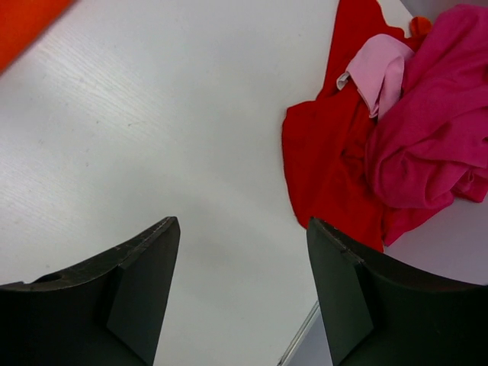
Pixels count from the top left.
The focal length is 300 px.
Operator: To reach the magenta-pink t-shirt seen at (435, 137) from the image centre, should the gripper move towards or away from the image's right edge?
Robot: towards
Operator: Suppose another picture is butted against this photo's right edge. Is the orange-red shirt seen at (23, 19) nearer that shared border than the opposite edge?
Robot: no
